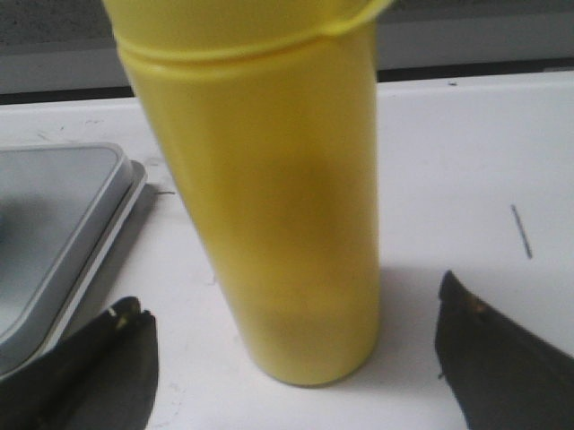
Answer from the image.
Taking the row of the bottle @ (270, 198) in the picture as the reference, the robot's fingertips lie below it.
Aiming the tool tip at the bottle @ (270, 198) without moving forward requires 0.7 cm to the left and 3.3 cm up.
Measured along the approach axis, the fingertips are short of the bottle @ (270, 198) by 0.7 cm.
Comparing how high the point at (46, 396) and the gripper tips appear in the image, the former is lower.
